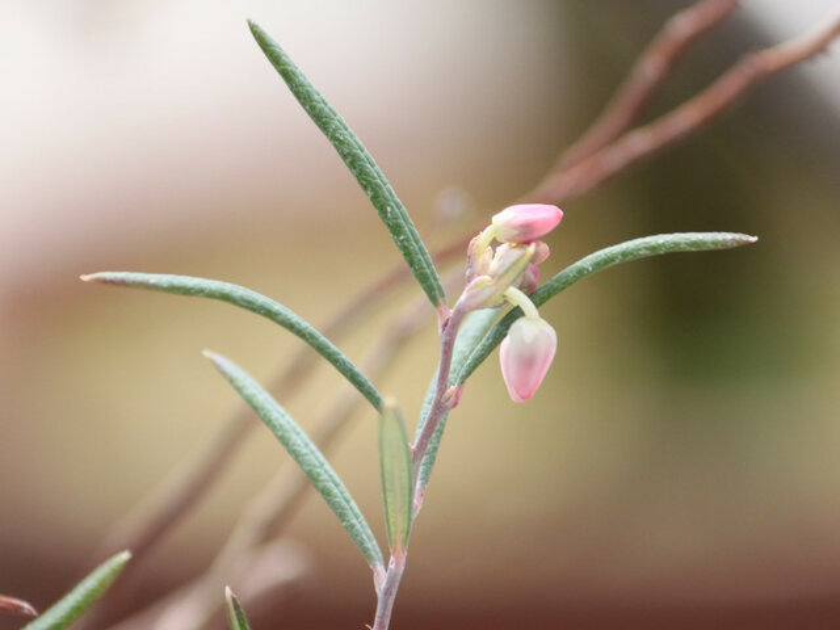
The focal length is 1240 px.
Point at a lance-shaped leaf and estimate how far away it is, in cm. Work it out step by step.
Location: (252, 306)
Edge pixels: (82, 277), (381, 398)
Apparent span = √((381 - 82)² + (398 - 277)²) = 323 px
Real span ≈ 2.3 cm
Distance from the camera = focal length · real span / apparent span = 1240 · 2.3 / 323 = 8.8 cm
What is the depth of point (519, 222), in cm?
8.7
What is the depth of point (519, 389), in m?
0.09
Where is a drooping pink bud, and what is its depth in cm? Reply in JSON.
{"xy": [526, 356], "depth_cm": 8.6}
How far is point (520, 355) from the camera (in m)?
0.09
